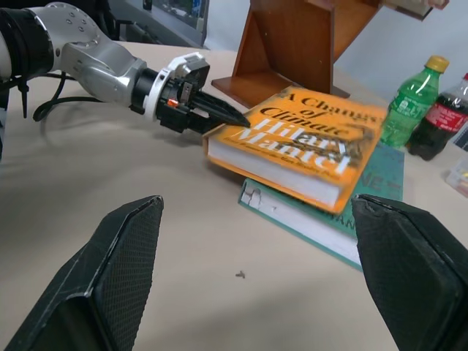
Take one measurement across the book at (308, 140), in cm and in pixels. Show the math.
Actual size: about 15.6 cm
Edge pixels: (246, 114), (365, 164)
Size in the image = sqrt((365 - 246)^2 + (164 - 114)^2) = 129 px
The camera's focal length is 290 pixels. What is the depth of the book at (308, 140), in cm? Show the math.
Distance = focal length * actual size / size in the image = 290 * 15.6 / 129 = 35.1 cm
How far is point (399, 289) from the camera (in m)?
0.072
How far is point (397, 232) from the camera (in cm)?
7.3
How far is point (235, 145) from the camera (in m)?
0.304
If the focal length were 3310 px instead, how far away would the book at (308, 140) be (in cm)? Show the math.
Distance = focal length * actual size / size in the image = 3310 * 15.6 / 129 = 400.3 cm
